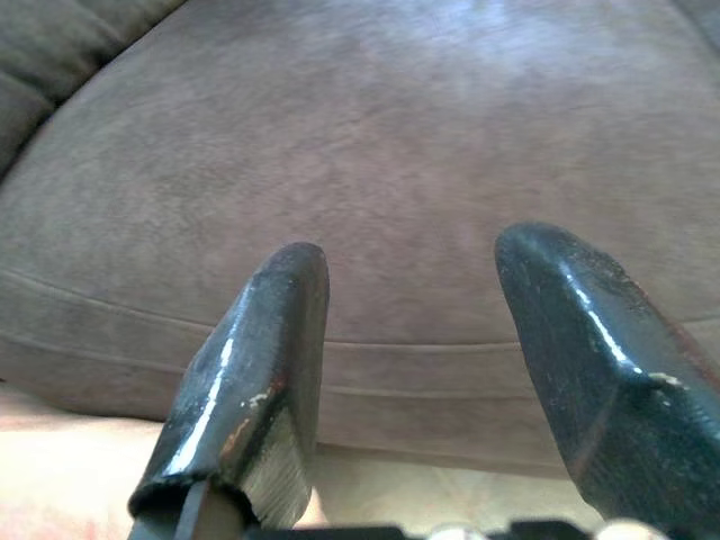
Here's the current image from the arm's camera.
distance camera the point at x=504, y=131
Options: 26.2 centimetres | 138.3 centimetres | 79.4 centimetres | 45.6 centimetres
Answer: 26.2 centimetres
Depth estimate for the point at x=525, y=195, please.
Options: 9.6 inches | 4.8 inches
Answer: 9.6 inches
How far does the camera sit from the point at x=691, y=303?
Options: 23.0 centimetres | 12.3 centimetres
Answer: 23.0 centimetres
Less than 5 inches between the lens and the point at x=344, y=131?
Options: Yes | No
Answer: No
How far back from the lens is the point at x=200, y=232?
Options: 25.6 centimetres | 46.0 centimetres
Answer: 25.6 centimetres
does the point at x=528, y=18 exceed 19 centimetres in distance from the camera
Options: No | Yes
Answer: Yes
